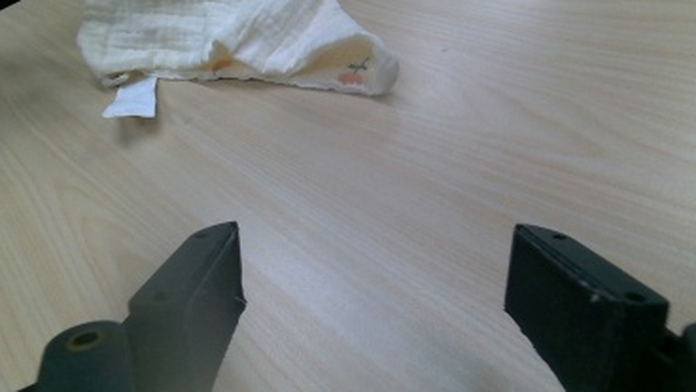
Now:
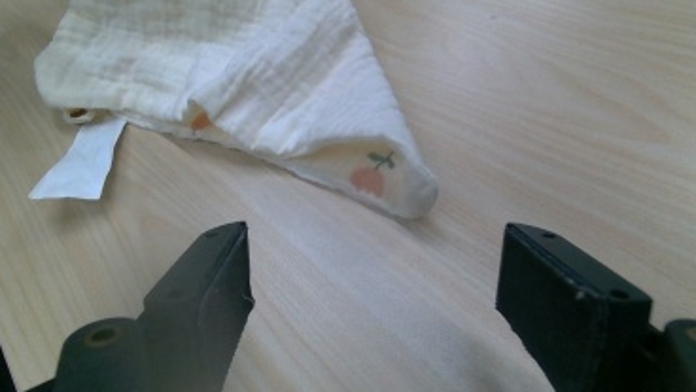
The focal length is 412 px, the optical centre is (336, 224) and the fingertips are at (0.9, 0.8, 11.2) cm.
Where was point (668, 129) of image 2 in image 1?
[603, 144]
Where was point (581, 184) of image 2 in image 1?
[528, 199]
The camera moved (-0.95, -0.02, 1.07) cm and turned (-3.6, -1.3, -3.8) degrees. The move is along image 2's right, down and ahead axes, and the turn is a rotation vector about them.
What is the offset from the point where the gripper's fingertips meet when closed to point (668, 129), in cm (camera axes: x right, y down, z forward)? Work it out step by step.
Match in image 1: (603, 144)
Lens distortion: small
With the camera's turn undone = (603, 144) rotated by (3.6, 1.3, 3.8) degrees = (626, 134)
Shift in x = 626 − 668 = -42 px
Pixels from centre = 626 − 336 = 290 px
Depth = (focal length × move right − pixels from centre × move ahead) / shift = (412 × (-0.95) − 290 × 1.07) / (-42) = (-391.4 − 310.3) / (-42) = -701.7 / (-42) = 16.7 cm
Right of the camera ≈ 13.6 cm
Down from the camera ≈ -3.9 cm
Offset = (right, down, depth) − fingertips = (13.6, -3.9, 16.7) − (0.9, 0.8, 11.2) = (12.7, -4.7, 5.5) cm
Between the fingers? no
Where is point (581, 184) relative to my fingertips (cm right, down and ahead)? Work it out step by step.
Match in image 1: (528, 199)
Lens distortion: small
With the camera's turn undone = (528, 199) rotated by (3.6, 1.3, 3.8) degrees = (543, 186)
Shift in x = 543 − 581 = -38 px
Pixels from centre = 543 − 336 = 207 px
Depth = (focal length × move right − pixels from centre × move ahead) / shift = (412 × (-0.95) − 207 × 1.07) / (-38) = (-391.4 − 221.49) / (-38) = -612.89 / (-38) = 16.1 cm
Right of the camera = (x − centre x) × depth / focal length = (581 − 336) × 16.1 / 412 = 9.6 cm
Down from the camera = (y − centre y) × depth / focal length = (184 − 224) × 16.1 / 412 = -1.6 cm
Offset = (right, down, depth) − fingertips = (9.6, -1.6, 16.1) − (0.9, 0.8, 11.2) = (8.7, -2.4, 4.9) cm
Between the fingers? no
